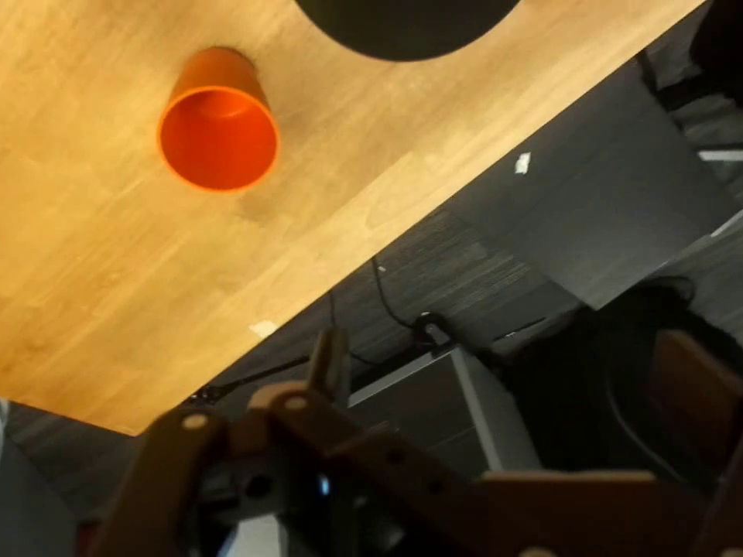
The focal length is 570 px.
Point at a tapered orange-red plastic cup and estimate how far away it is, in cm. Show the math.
Position in the image: (219, 132)
Endpoints: (188, 61), (237, 189)
Apparent span = √((237 − 188)² + (189 − 61)²) = 137 px
Actual span ≈ 9.2 cm
Depth = focal length × actual span / apparent span = 570 × 9.2 / 137 = 38.3 cm
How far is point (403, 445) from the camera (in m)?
0.095
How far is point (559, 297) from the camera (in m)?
1.915
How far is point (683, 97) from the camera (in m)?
1.282
